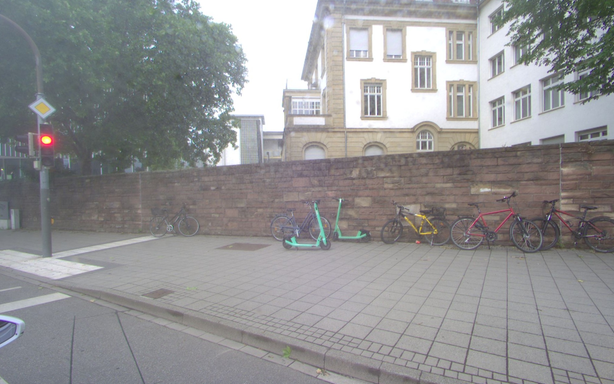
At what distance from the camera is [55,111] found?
8.61 m

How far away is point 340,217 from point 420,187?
7.45 ft

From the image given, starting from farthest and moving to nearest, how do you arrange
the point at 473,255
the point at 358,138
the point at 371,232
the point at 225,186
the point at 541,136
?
the point at 358,138
the point at 541,136
the point at 225,186
the point at 371,232
the point at 473,255

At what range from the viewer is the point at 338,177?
902 cm

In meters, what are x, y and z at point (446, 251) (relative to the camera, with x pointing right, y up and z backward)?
(3.13, -1.28, -7.10)

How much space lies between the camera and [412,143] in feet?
81.2

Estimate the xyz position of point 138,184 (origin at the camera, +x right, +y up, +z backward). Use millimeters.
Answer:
(-6510, 285, -12264)

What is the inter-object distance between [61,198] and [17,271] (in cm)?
909

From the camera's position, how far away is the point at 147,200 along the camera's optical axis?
12062 millimetres

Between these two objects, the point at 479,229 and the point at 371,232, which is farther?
the point at 371,232

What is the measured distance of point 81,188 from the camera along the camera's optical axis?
1379 cm

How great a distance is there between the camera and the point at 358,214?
8760mm

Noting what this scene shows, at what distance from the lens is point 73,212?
14.1m

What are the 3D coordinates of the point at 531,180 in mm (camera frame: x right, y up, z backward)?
(5099, 252, -7253)

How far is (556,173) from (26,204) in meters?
21.3

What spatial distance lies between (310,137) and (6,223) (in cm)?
1806

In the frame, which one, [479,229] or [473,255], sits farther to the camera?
[479,229]

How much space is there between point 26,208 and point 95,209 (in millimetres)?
5390

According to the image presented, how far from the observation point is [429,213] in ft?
25.2

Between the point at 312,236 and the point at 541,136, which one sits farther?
the point at 541,136

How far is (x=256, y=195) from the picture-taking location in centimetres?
1009

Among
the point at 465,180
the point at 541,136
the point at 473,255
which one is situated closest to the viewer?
the point at 473,255

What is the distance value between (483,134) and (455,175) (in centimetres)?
2004
